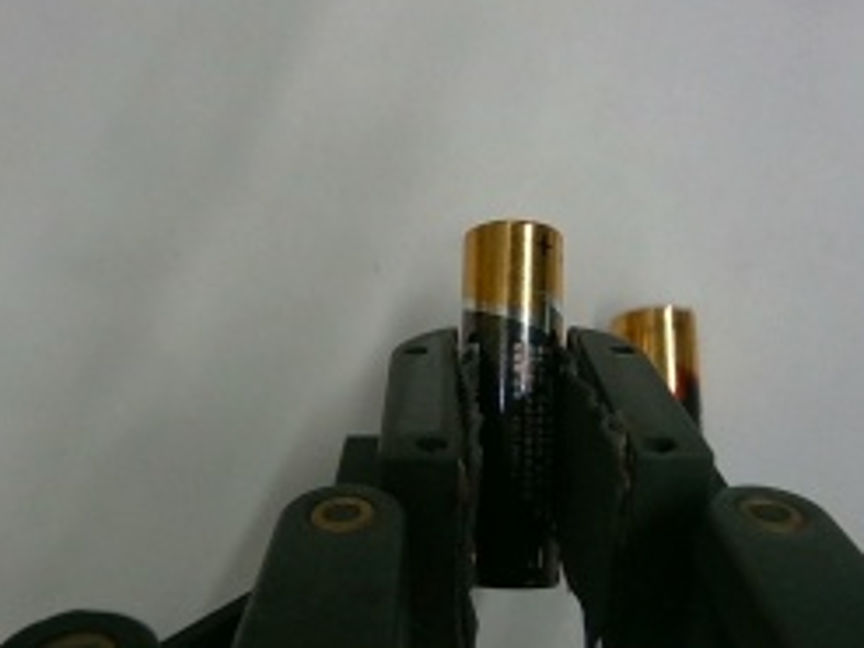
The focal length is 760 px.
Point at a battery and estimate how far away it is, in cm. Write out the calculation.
Location: (515, 246)
Edges: (512, 222), (512, 586)
Size in the image = 586 − 222 = 364 px
Actual size ≈ 4.5 cm
Depth = focal length × actual size / size in the image = 760 × 4.5 / 364 = 9.4 cm
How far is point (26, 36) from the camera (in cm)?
14.8
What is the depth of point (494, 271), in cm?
9.4
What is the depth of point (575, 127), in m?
0.148
